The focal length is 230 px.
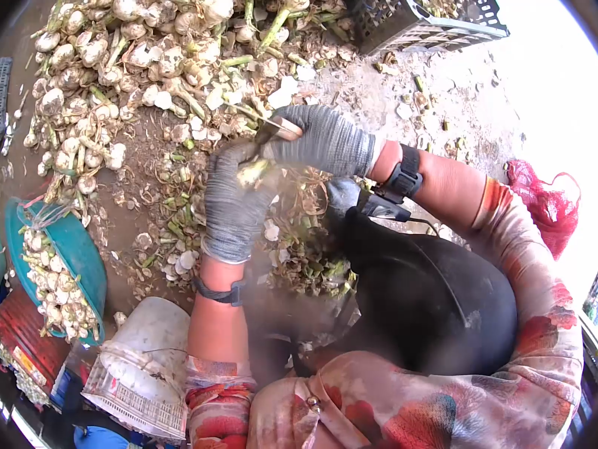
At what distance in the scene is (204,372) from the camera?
23.8 centimetres

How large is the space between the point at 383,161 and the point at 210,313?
10.71 inches

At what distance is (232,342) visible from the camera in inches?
10.74

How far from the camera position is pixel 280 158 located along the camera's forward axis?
0.250 m

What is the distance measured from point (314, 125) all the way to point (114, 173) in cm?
51.4

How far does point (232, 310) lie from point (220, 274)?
0.174ft

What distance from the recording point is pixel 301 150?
240mm

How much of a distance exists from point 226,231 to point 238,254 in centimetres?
3.1

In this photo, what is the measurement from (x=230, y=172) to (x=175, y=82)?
0.924ft

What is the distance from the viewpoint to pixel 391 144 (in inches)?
9.14

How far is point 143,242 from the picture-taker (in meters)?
0.490

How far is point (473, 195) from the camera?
0.208m

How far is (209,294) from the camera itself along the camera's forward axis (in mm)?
251

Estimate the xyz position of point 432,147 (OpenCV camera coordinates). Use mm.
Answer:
(337, -195, 484)

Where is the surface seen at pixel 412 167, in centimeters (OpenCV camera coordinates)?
(12.6, -6.3, 22.6)

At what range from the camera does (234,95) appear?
38.3 centimetres

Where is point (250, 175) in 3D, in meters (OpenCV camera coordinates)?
(-0.059, -0.059, 0.271)

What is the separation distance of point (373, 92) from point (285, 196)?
0.302 m

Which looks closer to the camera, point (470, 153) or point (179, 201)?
point (179, 201)
